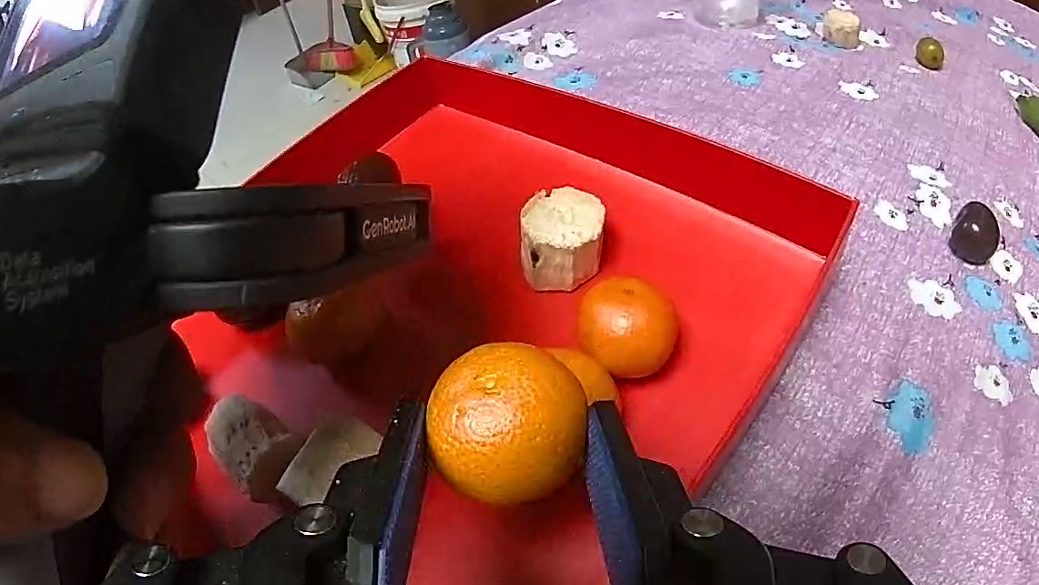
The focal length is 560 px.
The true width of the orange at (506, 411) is 32 mm.
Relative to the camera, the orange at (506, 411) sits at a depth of 104 mm.
